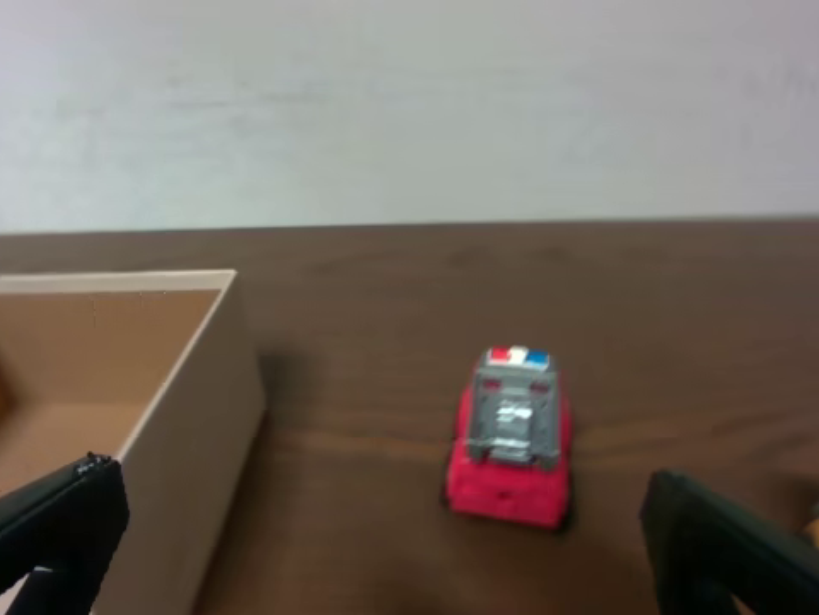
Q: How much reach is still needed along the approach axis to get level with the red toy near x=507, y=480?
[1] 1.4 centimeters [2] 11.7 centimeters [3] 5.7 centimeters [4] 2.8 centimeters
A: [2]
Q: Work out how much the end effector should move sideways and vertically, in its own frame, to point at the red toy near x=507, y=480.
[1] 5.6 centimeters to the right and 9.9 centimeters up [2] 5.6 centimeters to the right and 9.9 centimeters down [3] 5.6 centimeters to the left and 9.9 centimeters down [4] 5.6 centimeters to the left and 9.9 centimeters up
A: [2]
